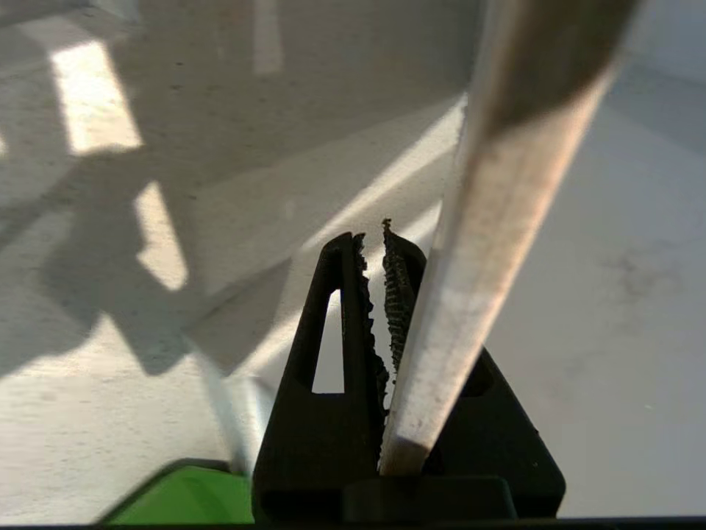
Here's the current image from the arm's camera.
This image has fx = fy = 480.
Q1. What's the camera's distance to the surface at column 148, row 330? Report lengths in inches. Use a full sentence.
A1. The surface at column 148, row 330 has a depth from the camera of 10.5in.

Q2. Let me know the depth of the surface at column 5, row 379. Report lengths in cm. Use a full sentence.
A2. In this image, the depth of the surface at column 5, row 379 is roughly 21.4cm.

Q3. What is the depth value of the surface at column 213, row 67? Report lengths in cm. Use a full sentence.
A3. From the viewpoint of this photo, the surface at column 213, row 67 is 21.5cm away.

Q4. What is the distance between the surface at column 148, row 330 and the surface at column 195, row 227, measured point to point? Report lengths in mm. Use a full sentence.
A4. The Euclidean distance from the surface at column 148, row 330 to the surface at column 195, row 227 measures 67mm.

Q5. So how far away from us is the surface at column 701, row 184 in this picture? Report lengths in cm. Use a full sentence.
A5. The range from the camera to the surface at column 701, row 184 is 42.6cm.

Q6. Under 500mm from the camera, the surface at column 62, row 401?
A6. Yes.

